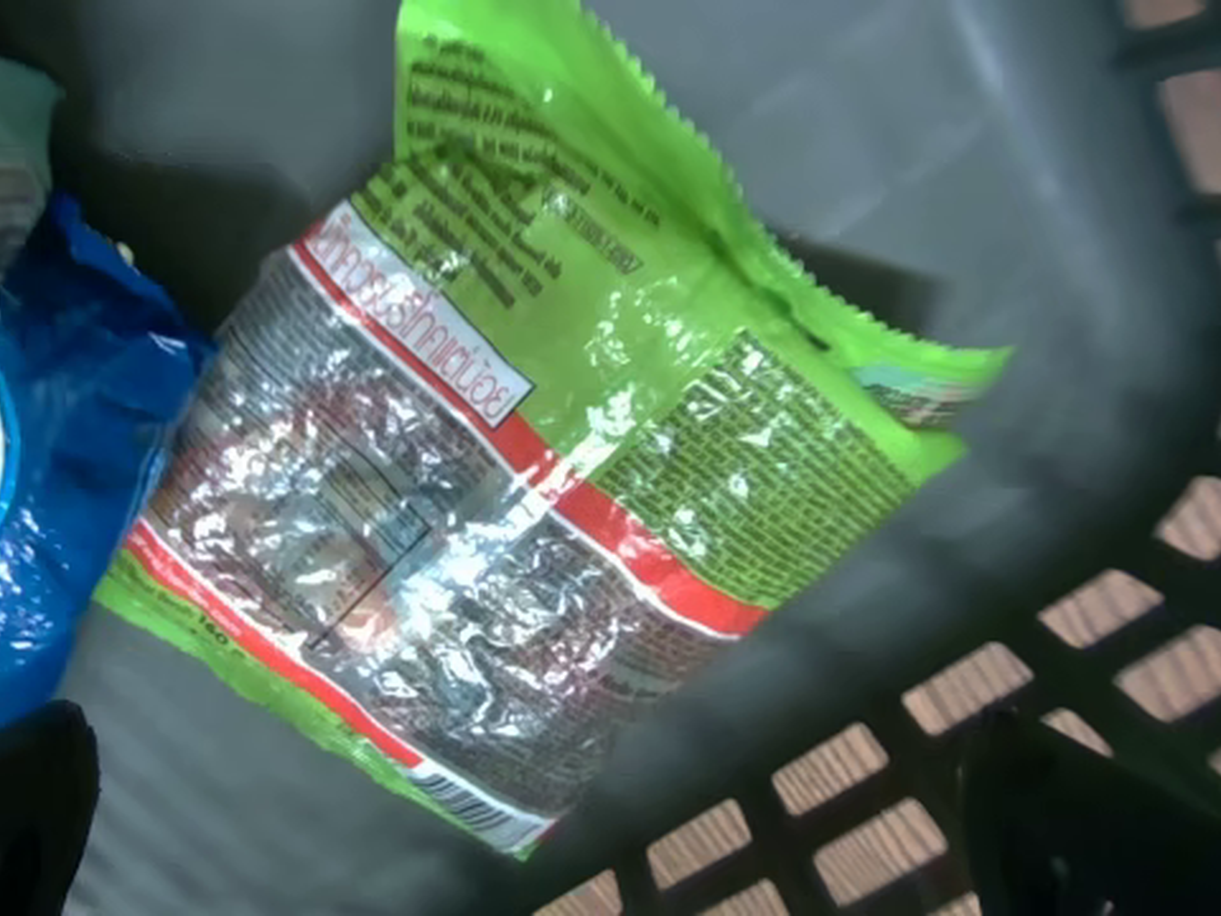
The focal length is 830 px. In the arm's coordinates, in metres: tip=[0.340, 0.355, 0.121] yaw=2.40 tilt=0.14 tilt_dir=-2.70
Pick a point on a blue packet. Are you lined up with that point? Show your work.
Blue packet: at (59, 385)
Going straight down, the gripper lands at: (493, 521)
Gap right in the image ~ -0.078 m
Gap up in the image ~ 0.027 m
Image right, in the arm's axes = (cos(yaw), sin(yaw)) = (cos(2.40), sin(2.40)) = (-0.737, 0.675)
Image up, in the arm's axes = (-sin(yaw), cos(yaw)) = (-0.675, -0.737)
Move = gap right * image right + gap up * image up = -0.078 * (-0.737, 0.675) + 0.027 * (-0.675, -0.737) = (0.039, -0.073) m
Target = tip + move = (0.340, 0.355) + (0.039, -0.073) = (0.379, 0.282) m
Length of the move = sqrt(0.039**2 + (-0.073)**2) = 0.083 m
Lined up (within 0.02 m)? 0.083 >= 0.02, so no
